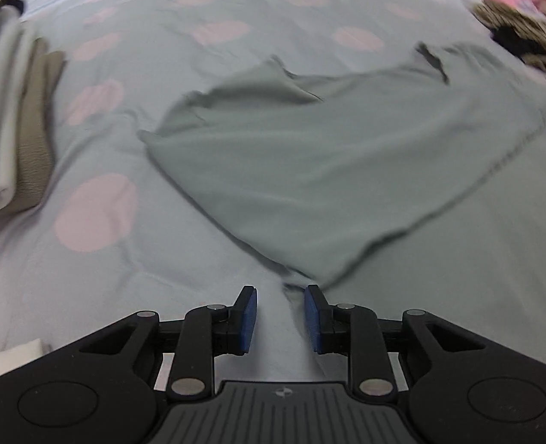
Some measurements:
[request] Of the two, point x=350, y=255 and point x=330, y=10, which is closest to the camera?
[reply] Point x=350, y=255.
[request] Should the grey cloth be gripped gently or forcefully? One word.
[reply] Gently
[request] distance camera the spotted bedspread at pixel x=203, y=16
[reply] 37.8 cm.
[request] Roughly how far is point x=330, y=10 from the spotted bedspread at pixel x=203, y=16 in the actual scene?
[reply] 18.9 cm.
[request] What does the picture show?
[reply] A grey-green piece of fabric lies partly folded over on a pale sheet with pink dots, with black gripper parts at the bottom edge.
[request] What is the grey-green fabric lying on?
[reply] It is lying on a pale sheet with pink dots.
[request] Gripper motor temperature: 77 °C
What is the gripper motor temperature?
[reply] The gripper motor temperature is 77 °C.
